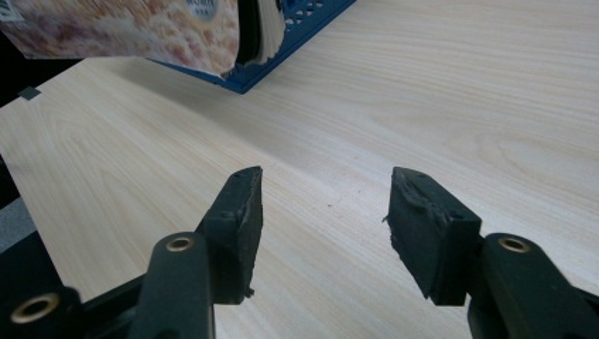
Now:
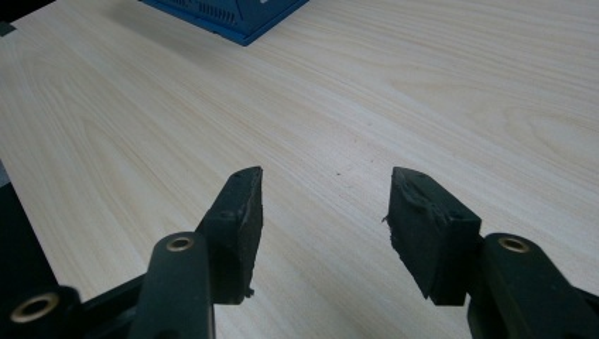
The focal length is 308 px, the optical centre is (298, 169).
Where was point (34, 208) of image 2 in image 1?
[59, 254]
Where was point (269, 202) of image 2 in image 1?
[268, 235]
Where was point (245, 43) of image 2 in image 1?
[242, 91]
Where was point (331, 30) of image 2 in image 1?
[318, 74]
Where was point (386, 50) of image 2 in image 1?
[368, 89]
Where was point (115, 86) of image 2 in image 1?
[128, 138]
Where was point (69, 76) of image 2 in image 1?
[88, 132]
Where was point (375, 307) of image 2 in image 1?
[366, 326]
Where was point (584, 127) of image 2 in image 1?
[547, 148]
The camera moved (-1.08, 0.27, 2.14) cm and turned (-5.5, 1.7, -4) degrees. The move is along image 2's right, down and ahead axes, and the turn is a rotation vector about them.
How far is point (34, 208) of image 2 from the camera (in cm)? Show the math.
Match in image 1: (59, 254)
Lens distortion: small
With the camera's turn undone = (59, 254) rotated by (5.5, -1.7, 4) degrees = (44, 207)
Shift in x = 44 - 34 = 10 px
Pixels from centre = 44 - 298 = -254 px
Depth = (focal length * move right - pixels from centre * move ahead) / shift = (308 * (-1.08) - (-254) * 2.14) / 10 = (-332.64 - (-543.56)) / 10 = 210.92 / 10 = 21.1 cm
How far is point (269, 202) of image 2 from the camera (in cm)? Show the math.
Match in image 1: (268, 235)
Lens distortion: small
With the camera's turn undone = (268, 235) rotated by (5.5, -1.7, 4) degrees = (256, 202)
Shift in x = 256 - 269 = -13 px
Pixels from centre = 256 - 298 = -42 px
Depth = (focal length * move right - pixels from centre * move ahead) / shift = (308 * (-1.08) - (-42) * 2.14) / (-13) = (-332.64 - (-89.88)) / (-13) = -242.76 / (-13) = 18.7 cm
